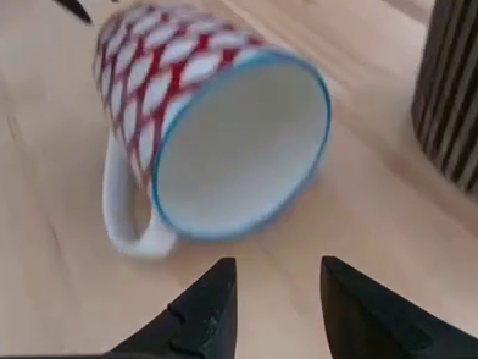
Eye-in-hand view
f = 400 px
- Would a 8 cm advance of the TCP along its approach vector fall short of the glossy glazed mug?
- No.
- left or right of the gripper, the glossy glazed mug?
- Left.
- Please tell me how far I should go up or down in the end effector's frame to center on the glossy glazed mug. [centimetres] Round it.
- 4 cm up.
